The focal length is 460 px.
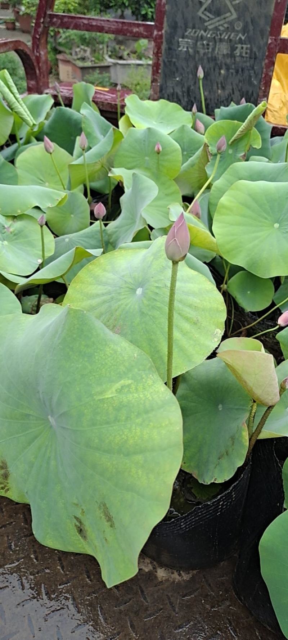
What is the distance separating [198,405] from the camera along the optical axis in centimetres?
87

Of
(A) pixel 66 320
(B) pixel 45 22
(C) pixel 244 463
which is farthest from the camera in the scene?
(B) pixel 45 22

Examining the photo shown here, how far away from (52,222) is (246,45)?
3.87 ft

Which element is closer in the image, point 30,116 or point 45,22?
point 30,116

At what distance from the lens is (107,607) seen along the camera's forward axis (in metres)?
0.89

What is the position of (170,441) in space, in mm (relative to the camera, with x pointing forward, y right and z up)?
(568, 32, -151)

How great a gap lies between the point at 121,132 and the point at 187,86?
2.23ft

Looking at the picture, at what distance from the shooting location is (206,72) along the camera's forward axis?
1914 millimetres

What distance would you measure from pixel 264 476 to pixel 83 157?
94 centimetres

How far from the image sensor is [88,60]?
682 cm

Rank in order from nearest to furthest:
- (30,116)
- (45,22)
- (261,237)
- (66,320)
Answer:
(66,320), (261,237), (30,116), (45,22)

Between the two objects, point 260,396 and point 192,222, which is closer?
point 260,396

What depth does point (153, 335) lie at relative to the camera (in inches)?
30.0

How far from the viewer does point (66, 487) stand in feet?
2.09

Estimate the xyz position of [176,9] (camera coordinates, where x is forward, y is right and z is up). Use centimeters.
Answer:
(185, 13, 125)

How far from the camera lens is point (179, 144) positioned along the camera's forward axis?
152 cm

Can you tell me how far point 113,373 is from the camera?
2.06 feet

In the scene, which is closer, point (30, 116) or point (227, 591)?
point (227, 591)

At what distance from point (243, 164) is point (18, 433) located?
2.79 ft

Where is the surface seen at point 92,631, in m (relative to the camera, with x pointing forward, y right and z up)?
(0.85, -0.10, -0.58)

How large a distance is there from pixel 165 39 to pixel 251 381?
176 centimetres

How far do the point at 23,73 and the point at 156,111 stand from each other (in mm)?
5380

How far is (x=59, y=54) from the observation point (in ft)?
21.9
